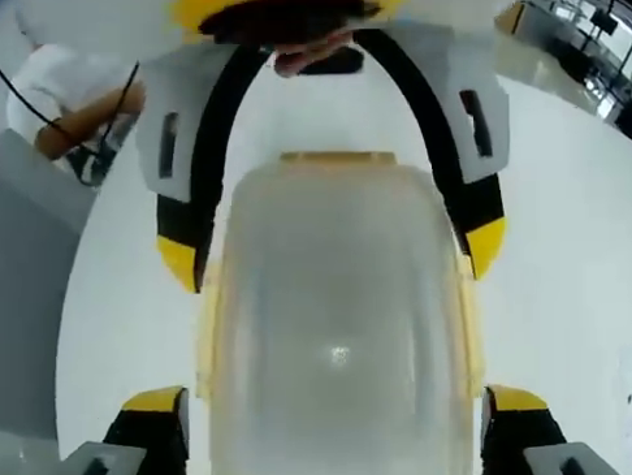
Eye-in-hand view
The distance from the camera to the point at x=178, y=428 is 6.6 centimeters.
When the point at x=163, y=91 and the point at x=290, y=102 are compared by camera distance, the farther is the point at x=290, y=102.
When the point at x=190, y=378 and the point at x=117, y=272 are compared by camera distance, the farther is the point at x=117, y=272.
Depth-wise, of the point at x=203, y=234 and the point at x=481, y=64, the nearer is the point at x=481, y=64.
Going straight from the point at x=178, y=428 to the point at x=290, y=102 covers 30.6 centimeters.
